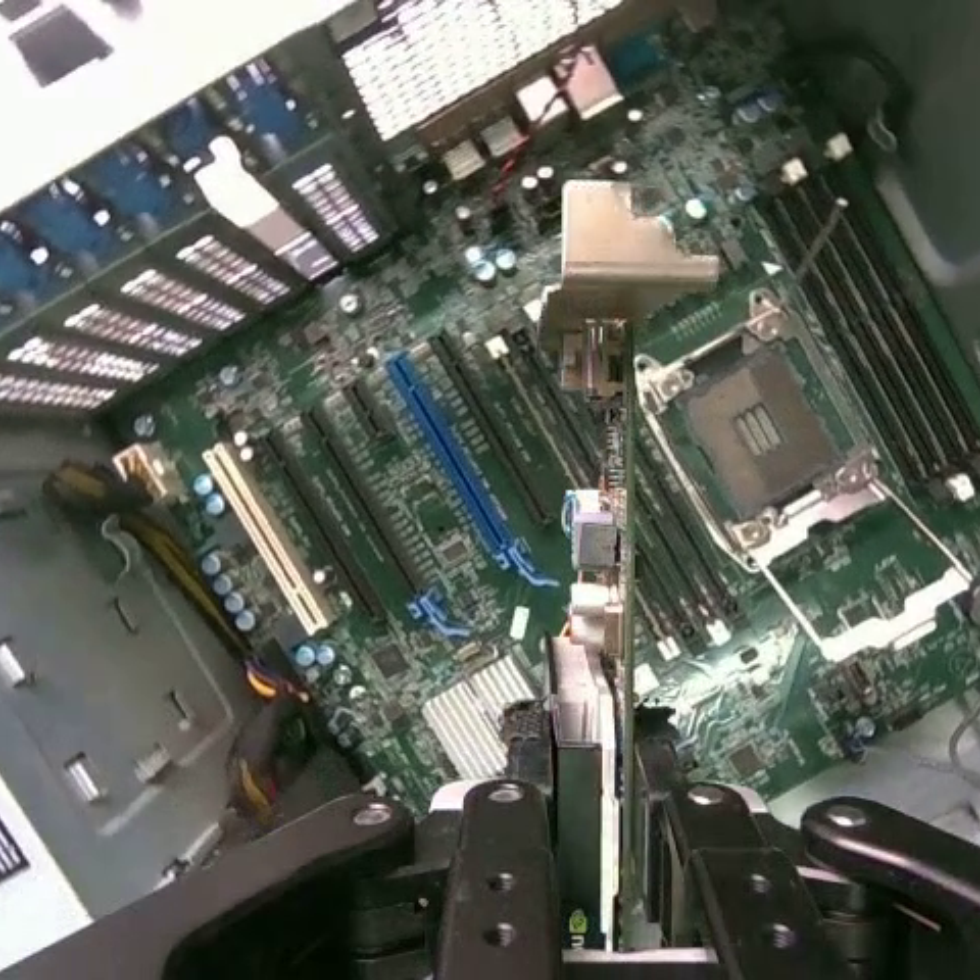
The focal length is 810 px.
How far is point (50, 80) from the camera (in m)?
0.315
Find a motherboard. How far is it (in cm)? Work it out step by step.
Location: (378, 458)
Opposite edges: (292, 668), (920, 279)
Size in the image = sqrt((920 - 292)**2 + (668 - 279)**2) = 739 px
Physical size ~ 30.9 cm
Distance from the camera = focal length * physical size / size in the image = 810 * 30.9 / 739 = 33.9 cm
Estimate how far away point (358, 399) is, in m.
0.326
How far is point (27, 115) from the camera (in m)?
0.181
